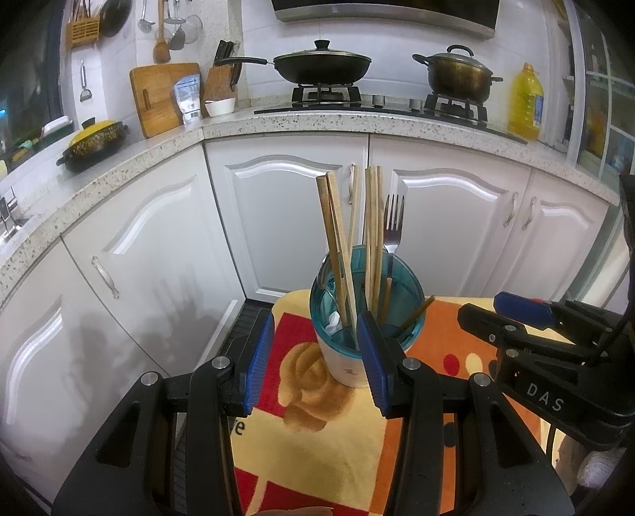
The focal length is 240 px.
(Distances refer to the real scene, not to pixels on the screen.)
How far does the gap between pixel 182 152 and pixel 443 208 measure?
68.3cm

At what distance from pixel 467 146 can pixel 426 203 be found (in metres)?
0.187

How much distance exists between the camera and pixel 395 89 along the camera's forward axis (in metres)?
0.818

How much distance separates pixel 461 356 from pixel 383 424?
0.159m

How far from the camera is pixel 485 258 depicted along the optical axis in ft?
2.004

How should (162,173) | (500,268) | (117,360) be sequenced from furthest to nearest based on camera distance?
(500,268)
(162,173)
(117,360)

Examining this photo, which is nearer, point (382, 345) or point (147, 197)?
point (382, 345)

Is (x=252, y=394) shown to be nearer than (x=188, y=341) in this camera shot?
Yes

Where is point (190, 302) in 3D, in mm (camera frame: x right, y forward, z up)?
(-363, 648, -127)

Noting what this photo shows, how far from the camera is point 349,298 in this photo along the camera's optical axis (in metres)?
0.226

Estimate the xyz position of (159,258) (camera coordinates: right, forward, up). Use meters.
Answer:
(-0.374, 0.507, 0.001)

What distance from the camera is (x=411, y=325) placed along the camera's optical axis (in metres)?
0.229

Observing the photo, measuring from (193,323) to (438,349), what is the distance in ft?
2.166

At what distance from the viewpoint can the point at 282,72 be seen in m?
0.610

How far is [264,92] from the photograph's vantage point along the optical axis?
93.9 cm

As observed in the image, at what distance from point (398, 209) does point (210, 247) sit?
2.069 feet

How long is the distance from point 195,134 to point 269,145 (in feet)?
0.661

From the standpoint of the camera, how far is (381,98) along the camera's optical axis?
1.680 ft

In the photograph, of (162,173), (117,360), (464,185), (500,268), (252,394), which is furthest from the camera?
(500,268)

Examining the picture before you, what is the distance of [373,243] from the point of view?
263 mm

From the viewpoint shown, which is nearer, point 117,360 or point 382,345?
point 382,345

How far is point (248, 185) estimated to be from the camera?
2.144ft

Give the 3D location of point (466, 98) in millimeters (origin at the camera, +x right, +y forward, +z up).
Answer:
(465, 517, 494)
